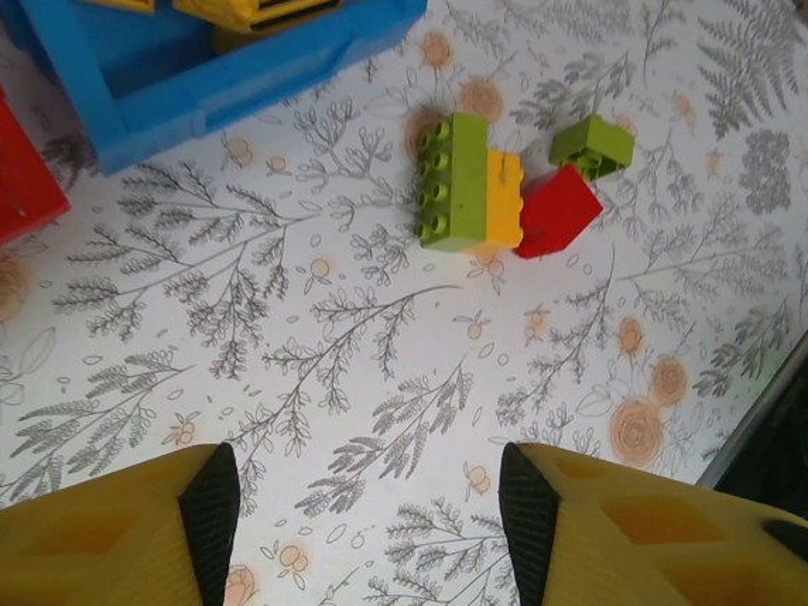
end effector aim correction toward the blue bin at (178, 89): 69 mm to the left, 43 mm up
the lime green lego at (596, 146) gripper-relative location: 125 mm to the right, 1 mm up, 228 mm forward
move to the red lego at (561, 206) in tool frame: 101 mm to the right, 24 mm down, 200 mm forward
